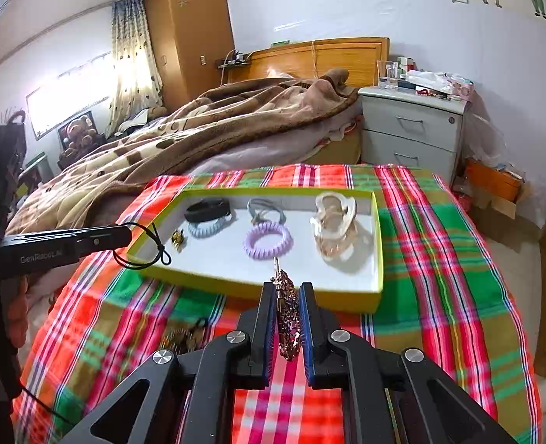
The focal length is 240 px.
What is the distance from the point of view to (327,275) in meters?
0.222

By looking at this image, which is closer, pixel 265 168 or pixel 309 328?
pixel 309 328

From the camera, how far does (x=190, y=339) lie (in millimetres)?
181

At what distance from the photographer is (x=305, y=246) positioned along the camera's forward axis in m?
0.258

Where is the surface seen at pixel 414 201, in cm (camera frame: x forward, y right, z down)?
(28.7, 19.4, -2.9)

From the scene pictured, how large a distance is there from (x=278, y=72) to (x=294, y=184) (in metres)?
1.483

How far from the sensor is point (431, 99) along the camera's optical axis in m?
0.604

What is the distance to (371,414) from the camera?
3.8cm

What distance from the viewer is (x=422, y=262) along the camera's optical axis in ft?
0.685

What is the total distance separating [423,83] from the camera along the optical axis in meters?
0.692

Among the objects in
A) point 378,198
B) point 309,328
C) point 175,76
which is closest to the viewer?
point 309,328

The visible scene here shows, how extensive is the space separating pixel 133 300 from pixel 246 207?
196 millimetres

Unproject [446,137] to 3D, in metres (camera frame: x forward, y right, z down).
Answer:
(0.607, 0.571, -0.290)

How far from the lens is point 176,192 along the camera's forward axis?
1.343 feet

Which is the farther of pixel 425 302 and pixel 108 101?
pixel 108 101

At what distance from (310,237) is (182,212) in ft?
0.660

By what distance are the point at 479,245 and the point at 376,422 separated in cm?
28.0

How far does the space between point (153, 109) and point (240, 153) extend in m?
2.136

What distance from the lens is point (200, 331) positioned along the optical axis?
0.192m

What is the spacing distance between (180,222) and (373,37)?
1.261m

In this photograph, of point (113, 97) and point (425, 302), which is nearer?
point (425, 302)

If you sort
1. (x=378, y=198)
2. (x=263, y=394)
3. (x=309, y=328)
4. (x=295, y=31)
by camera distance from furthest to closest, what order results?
(x=295, y=31) → (x=378, y=198) → (x=263, y=394) → (x=309, y=328)

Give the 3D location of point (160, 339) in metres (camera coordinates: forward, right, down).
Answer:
(0.189, -0.108, 0.109)
